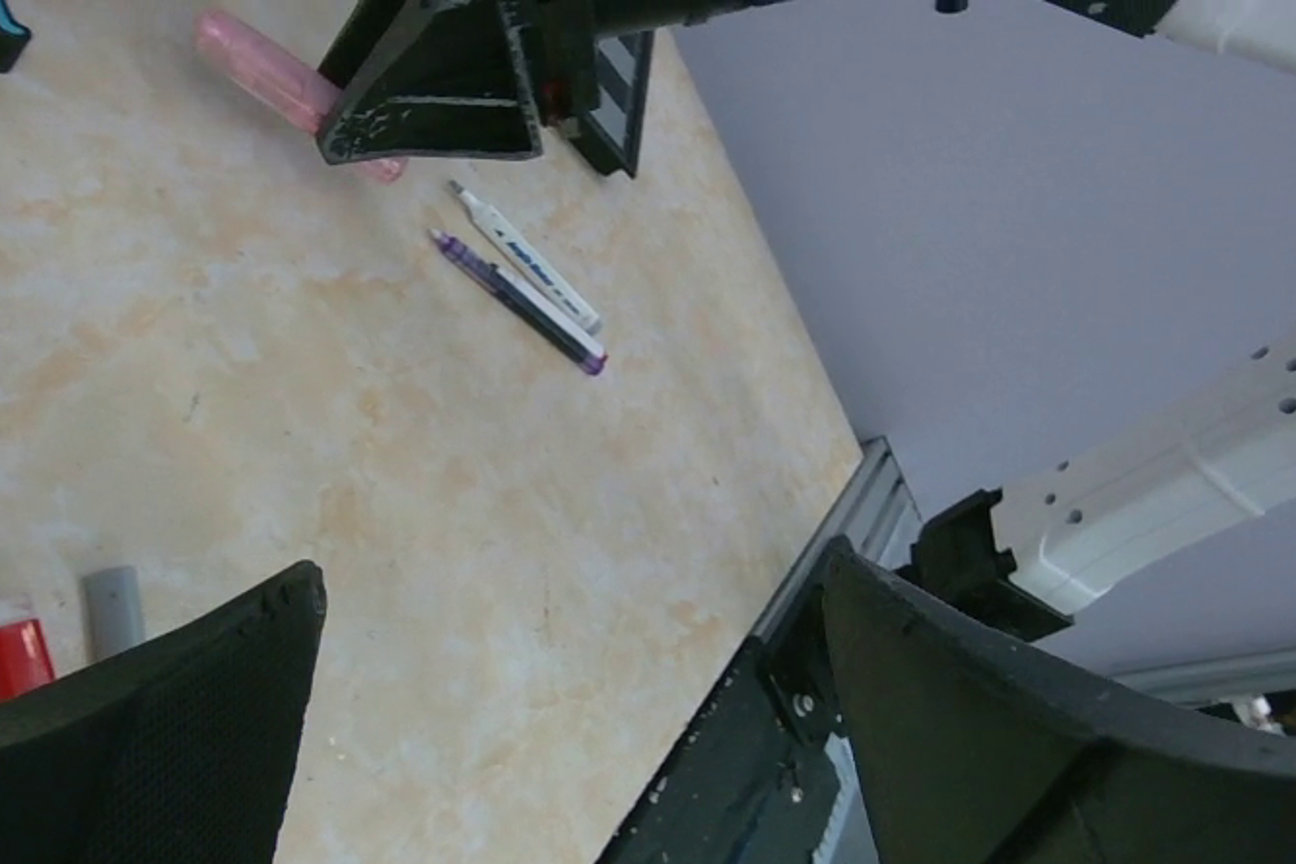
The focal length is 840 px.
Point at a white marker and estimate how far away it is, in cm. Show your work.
Location: (494, 224)
Opposite edges: (450, 182), (597, 329)
Span in the image = √((597 − 450)² + (329 − 182)²) = 208 px
Actual span ≈ 10.8 cm
Distance = focal length × actual span / span in the image = 840 × 10.8 / 208 = 43.6 cm
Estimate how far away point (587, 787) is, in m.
0.356
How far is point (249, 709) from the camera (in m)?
0.113
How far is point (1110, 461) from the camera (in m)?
0.419
